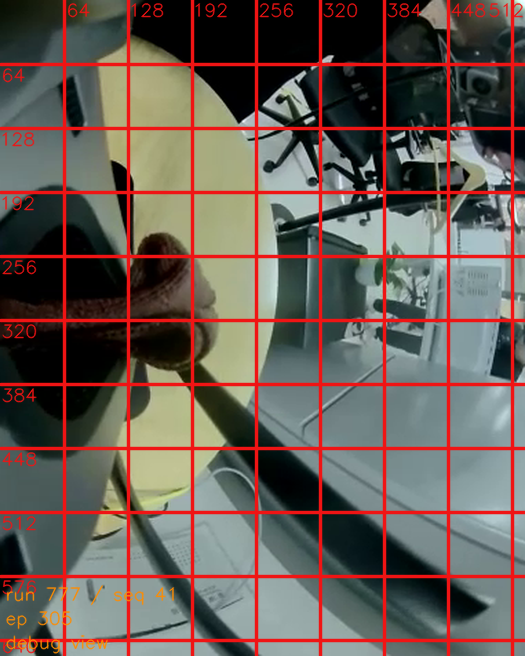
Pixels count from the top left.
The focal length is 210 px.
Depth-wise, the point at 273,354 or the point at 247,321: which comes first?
The point at 247,321.
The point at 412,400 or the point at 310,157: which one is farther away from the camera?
The point at 310,157.
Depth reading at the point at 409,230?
2390 millimetres.
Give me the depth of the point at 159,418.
188 millimetres.
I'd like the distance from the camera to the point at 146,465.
182 millimetres.
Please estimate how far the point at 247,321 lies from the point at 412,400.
447 millimetres.
